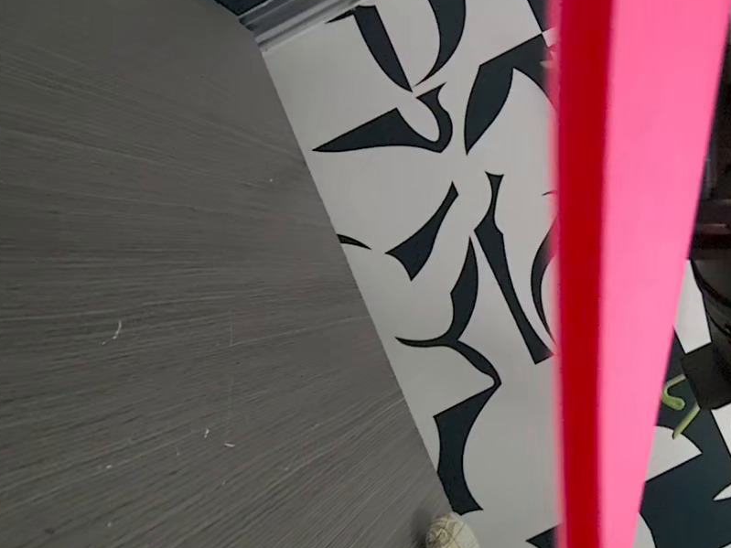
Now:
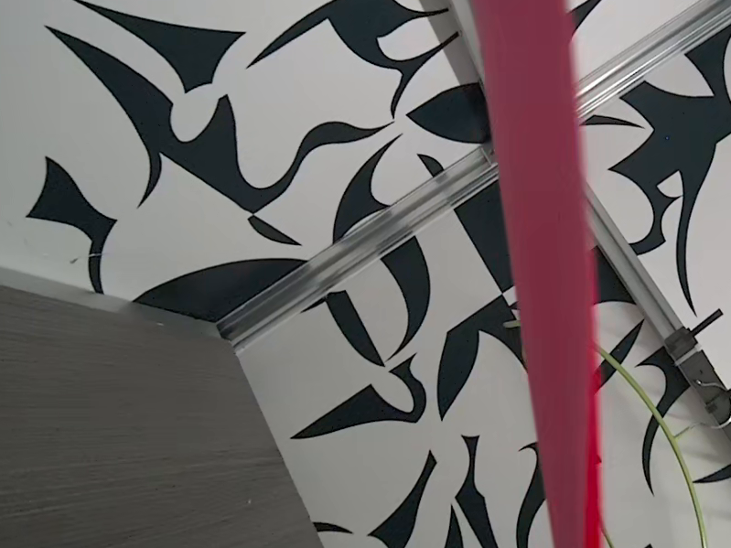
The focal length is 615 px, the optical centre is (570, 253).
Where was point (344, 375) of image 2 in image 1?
[370, 94]
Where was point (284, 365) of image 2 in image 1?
[309, 75]
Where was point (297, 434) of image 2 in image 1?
[321, 146]
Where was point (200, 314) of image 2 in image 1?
[223, 0]
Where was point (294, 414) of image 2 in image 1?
[318, 127]
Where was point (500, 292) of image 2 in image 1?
[540, 30]
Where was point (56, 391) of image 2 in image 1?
out of view
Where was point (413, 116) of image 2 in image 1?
out of view
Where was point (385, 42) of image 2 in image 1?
out of view
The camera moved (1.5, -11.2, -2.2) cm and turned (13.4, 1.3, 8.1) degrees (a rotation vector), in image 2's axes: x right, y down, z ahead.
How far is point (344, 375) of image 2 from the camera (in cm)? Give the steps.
Same point in image 1: (370, 94)
Lens distortion: small, but non-square pixels can throw off triangulation
Depth by eye ≈ 79.5 cm
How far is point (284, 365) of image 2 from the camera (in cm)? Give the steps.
Same point in image 1: (309, 75)
Lens distortion: small, but non-square pixels can throw off triangulation
Depth by eye ≈ 79.6 cm
